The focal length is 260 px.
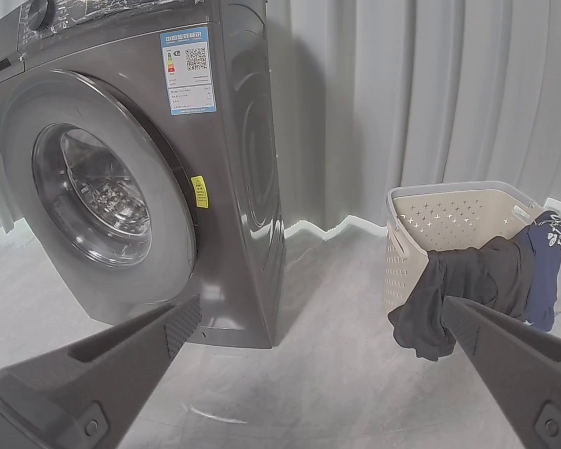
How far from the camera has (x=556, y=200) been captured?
0.91 meters

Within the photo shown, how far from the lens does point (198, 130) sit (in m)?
0.34

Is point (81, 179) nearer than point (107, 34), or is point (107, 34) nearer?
point (107, 34)

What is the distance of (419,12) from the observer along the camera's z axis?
1.948ft

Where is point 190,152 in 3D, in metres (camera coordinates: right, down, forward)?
(-0.132, -0.100, 0.362)

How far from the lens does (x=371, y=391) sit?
557 mm

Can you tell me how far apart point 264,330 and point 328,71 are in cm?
73.7

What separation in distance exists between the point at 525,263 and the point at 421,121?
2.023 ft

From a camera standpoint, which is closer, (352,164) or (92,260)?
(92,260)

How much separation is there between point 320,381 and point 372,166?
719 mm

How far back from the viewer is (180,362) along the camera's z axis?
0.67m

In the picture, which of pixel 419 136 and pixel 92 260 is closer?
pixel 92 260

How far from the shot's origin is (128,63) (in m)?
0.29

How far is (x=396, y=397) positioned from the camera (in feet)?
1.74

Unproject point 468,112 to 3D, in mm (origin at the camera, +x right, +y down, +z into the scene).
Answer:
(693, -390, 753)

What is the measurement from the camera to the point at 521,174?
0.90 m

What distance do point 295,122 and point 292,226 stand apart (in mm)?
424

